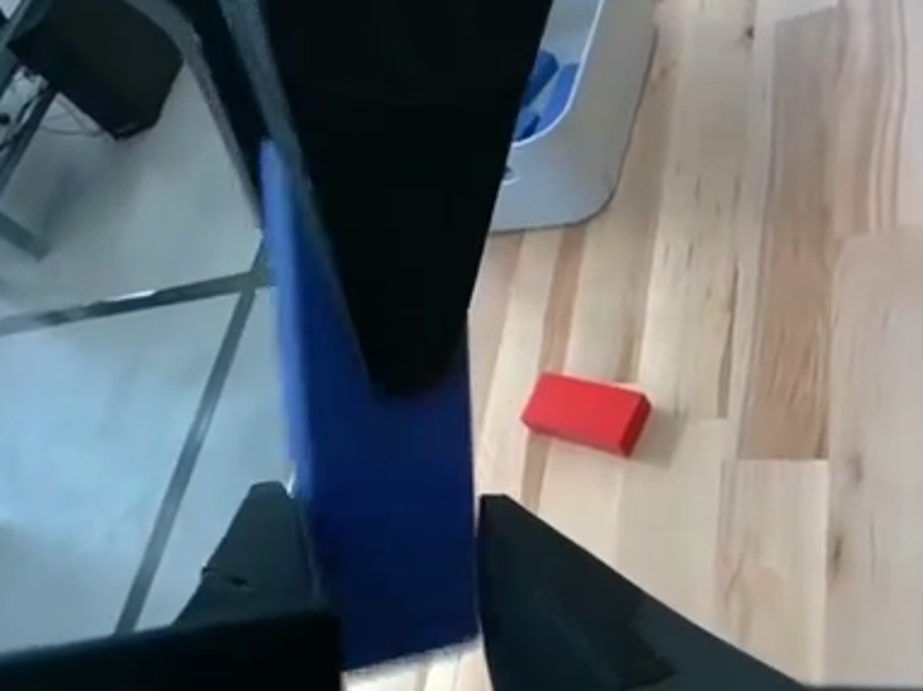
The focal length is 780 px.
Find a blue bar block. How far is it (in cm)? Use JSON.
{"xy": [377, 449], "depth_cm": 9.3}
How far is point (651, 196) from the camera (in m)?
0.455
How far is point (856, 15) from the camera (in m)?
0.431
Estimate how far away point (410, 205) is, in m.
0.083
